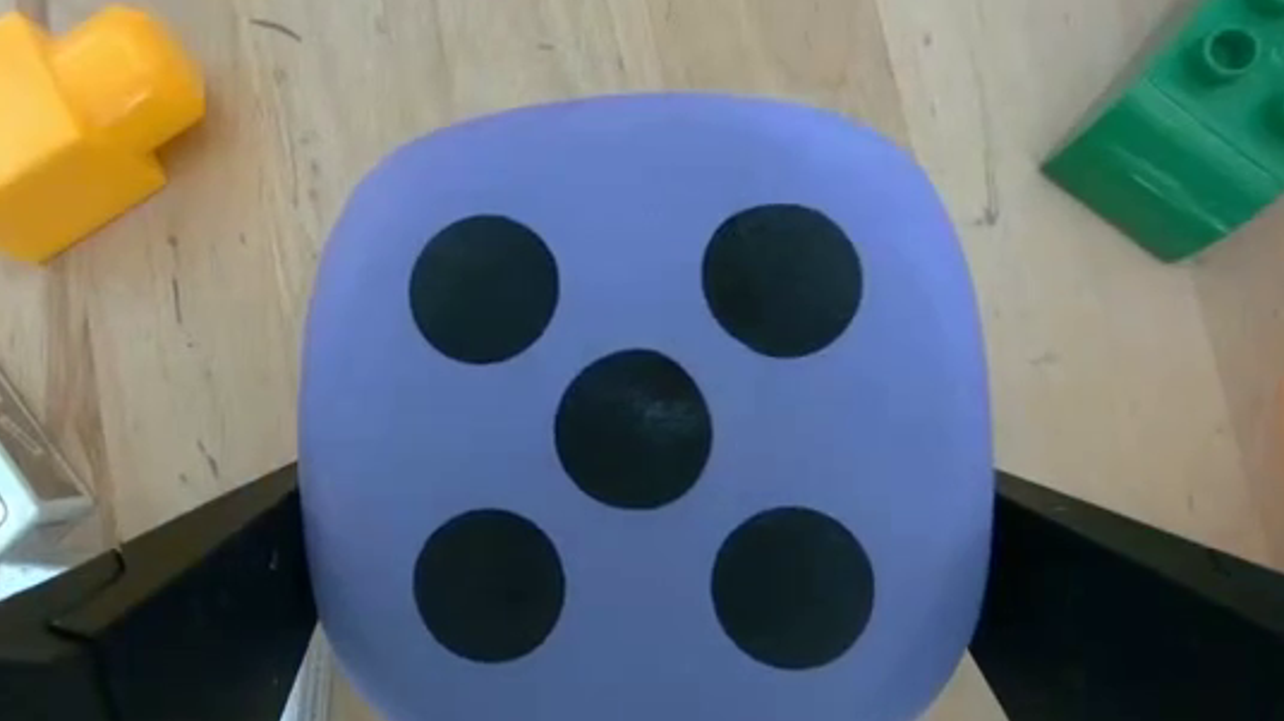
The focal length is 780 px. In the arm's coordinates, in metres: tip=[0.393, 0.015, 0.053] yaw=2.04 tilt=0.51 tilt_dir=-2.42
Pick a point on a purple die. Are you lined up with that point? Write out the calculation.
Purple die: pixel (650, 458)
Going straight down, the gripper lands at: (623, 484)
Offset right in the picture ~ 0.003 m
Offset up in the picture ~ 0.004 m
Picture right, in the arm's axes = (cos(yaw), sin(yaw)) = (cos(2.04), sin(2.04)) = (-0.452, 0.892)
Picture up, in the arm's axes = (-sin(yaw), cos(yaw)) = (-0.892, -0.452)
Move = offset right * picture right + offset up * picture up = 0.003 * (-0.452, 0.892) + 0.004 * (-0.892, -0.452) = (-0.005, 0.001) m
Goal = tip + move = (0.393, 0.015) + (-0.005, 0.001) = (0.388, 0.016) m
Length of the move = sqrt((-0.005)**2 + 0.001**2) = 0.005 m
Lined up (within 0.02 m)? 0.005 < 0.02, so yes
